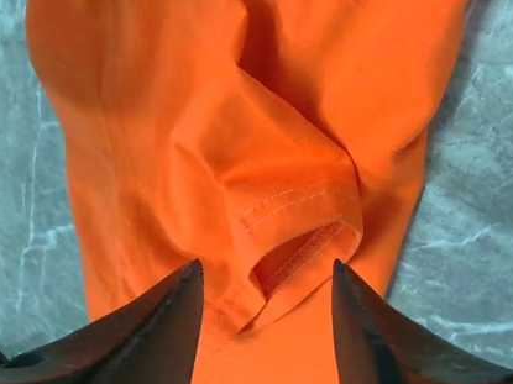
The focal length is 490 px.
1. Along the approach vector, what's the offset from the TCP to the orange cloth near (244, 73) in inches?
roughly 2.5 in
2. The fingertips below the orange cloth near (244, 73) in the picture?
yes
